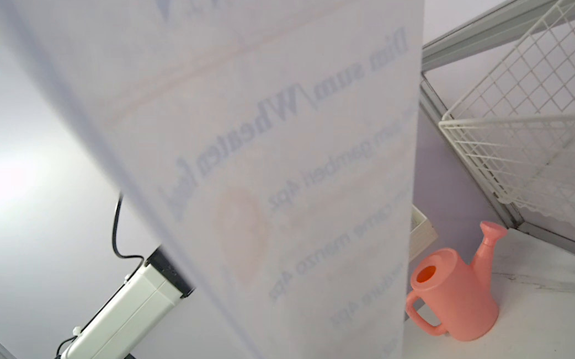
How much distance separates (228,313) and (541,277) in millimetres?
692

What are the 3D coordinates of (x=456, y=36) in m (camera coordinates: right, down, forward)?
(0.227, -0.178, 0.492)

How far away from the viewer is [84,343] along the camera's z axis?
1.421ft

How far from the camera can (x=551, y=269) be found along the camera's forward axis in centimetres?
59.0

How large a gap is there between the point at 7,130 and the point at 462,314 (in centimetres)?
90.1

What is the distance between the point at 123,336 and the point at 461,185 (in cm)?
67.5

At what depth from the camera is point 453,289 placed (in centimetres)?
58.5

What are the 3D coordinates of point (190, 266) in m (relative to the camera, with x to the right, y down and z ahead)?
(-0.019, 0.016, 0.073)

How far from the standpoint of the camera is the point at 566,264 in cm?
57.7

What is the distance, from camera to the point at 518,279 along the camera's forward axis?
629 millimetres

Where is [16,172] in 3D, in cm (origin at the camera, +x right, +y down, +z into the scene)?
(-53.6, -1.1, 77.4)

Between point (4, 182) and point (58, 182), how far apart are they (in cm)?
10.4

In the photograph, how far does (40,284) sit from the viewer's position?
805 mm

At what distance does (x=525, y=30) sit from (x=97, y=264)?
2.719 ft

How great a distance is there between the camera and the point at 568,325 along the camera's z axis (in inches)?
19.58

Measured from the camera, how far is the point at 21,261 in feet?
2.619

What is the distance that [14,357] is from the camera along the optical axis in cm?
82.6
